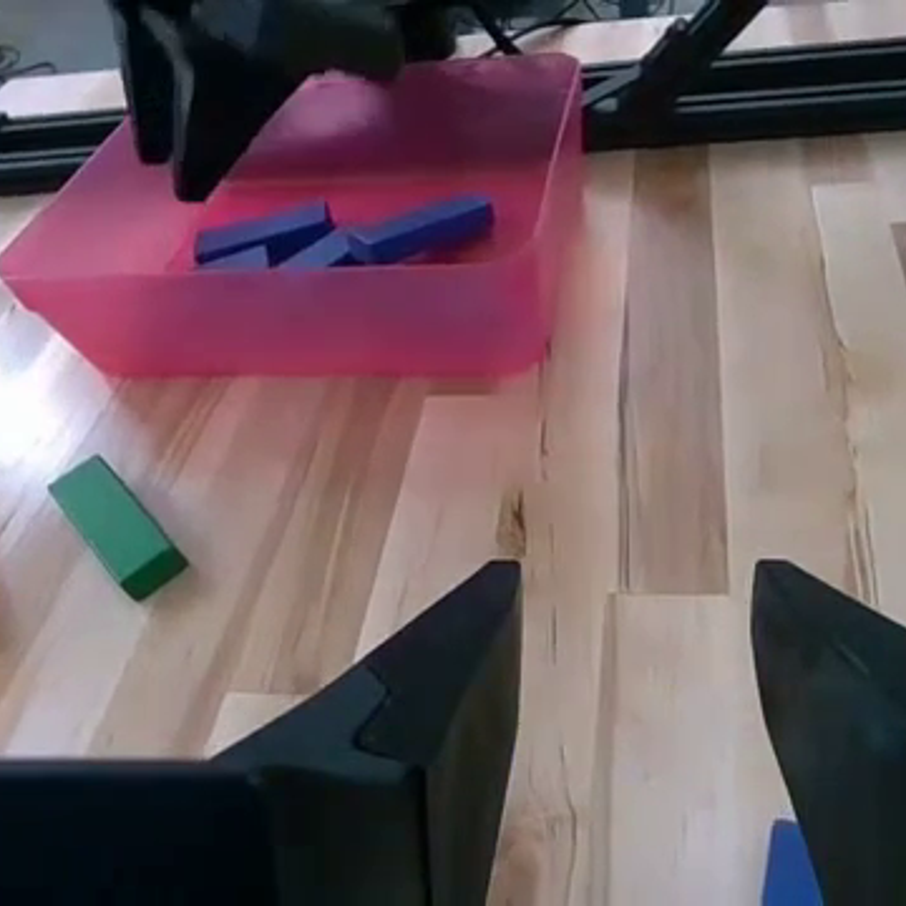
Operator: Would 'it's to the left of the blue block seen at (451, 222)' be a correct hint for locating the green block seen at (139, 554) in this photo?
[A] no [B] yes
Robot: B
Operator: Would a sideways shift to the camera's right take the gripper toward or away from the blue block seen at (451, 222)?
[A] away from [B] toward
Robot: A
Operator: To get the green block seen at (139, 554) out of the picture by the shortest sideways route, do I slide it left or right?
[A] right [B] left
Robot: B
